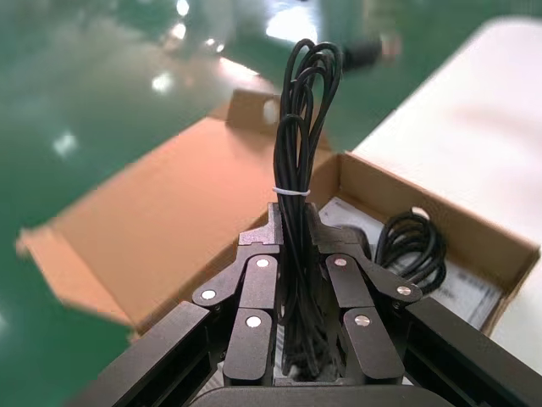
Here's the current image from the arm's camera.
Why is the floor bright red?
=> The floor isn't red; it is a shiny green.
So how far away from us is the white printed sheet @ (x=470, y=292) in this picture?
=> 29.7 centimeters
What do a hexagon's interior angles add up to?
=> The interior angles of a hexagon add up to 720 degrees.
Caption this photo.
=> A black robotic gripper holds a bundle of cable above an open cardboard box.
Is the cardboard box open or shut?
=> Open
